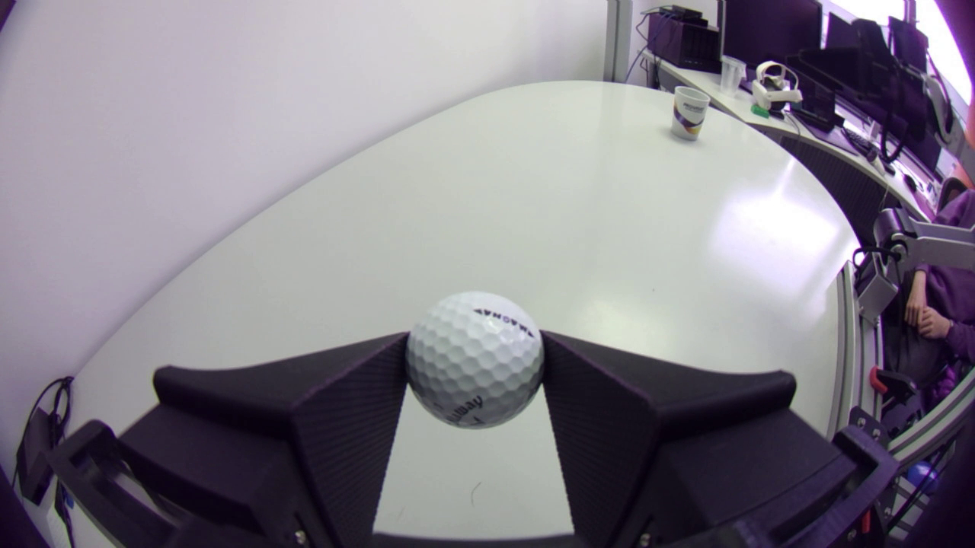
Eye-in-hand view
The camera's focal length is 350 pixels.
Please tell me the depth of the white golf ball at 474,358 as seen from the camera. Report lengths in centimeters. It's about 10.8cm away.
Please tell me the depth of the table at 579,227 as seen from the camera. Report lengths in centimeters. It's about 44.3cm away.
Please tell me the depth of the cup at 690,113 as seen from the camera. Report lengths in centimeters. It's about 56.8cm away.
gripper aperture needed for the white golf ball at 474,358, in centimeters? Something like 4.9cm.
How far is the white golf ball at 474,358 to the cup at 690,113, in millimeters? It comes to 714mm.
